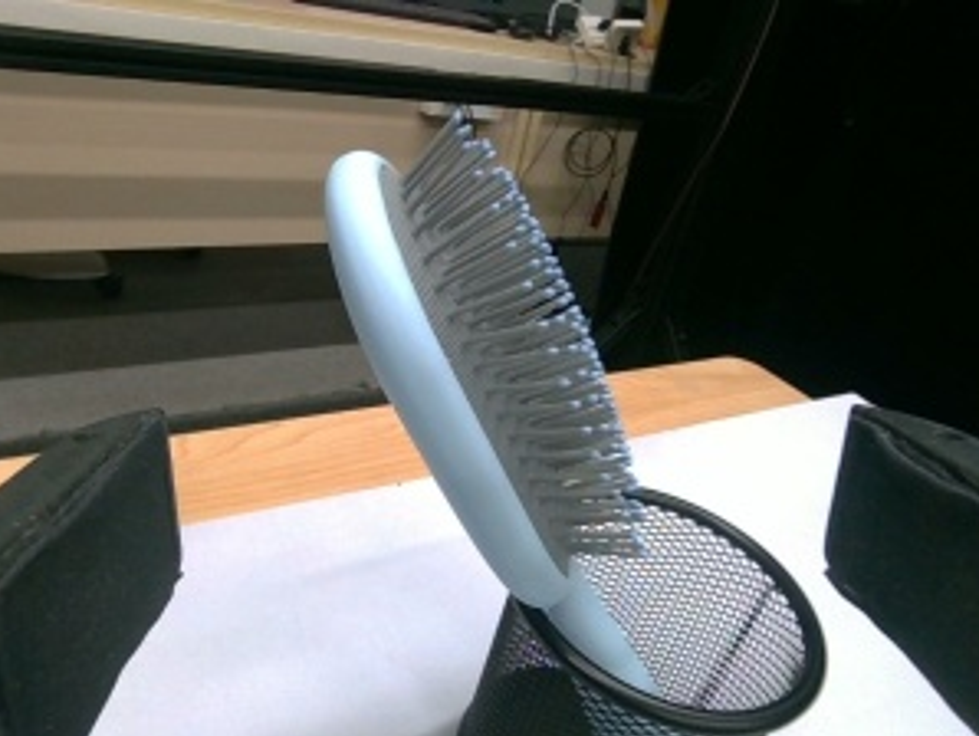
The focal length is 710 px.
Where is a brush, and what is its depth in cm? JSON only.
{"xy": [468, 323], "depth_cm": 14.0}
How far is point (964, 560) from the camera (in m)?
0.073
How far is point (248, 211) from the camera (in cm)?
134.3
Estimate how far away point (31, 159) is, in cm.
112.9
